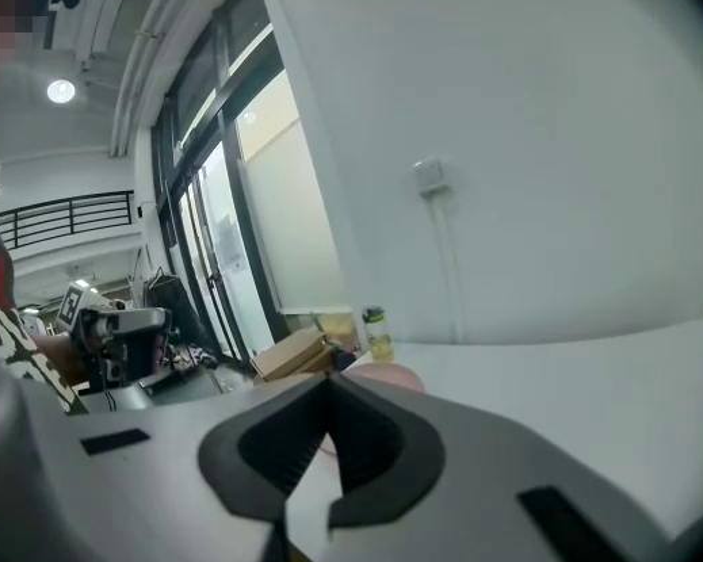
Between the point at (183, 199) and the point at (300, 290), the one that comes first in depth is the point at (300, 290).
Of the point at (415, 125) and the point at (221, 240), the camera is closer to the point at (415, 125).
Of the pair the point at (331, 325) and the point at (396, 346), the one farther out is the point at (331, 325).
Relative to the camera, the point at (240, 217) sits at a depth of 1.38 metres.
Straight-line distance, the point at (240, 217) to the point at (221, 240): 0.53 metres.
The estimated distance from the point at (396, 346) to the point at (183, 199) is 2.94 metres.
